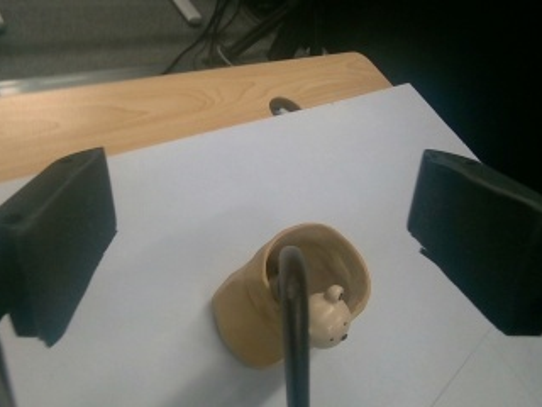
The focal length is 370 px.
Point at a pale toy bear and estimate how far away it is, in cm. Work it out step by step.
Pixel: (326, 314)
Endpoints: (331, 287), (331, 346)
Size in pixels = 346 − 287 = 59 px
Actual size ≈ 2.8 cm
Depth = focal length × actual size / size in pixels = 370 × 2.8 / 59 = 17.6 cm
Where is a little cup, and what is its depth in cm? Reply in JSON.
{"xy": [278, 312], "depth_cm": 20.0}
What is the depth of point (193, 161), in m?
0.33
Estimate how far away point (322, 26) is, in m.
1.32
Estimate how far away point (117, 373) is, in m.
0.22
